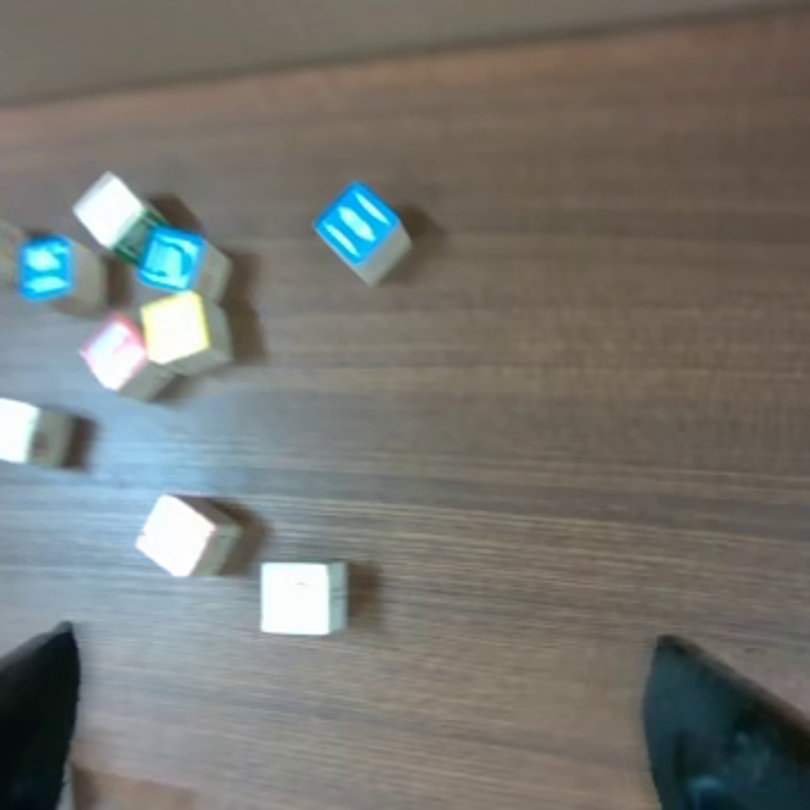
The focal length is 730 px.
Width of the blue-faced cube seen at x=356, y=226 please. In inches, please.

1.5

I'm curious how wide the red-faced cube seen at x=131, y=374 is. In inches, please.

1.1

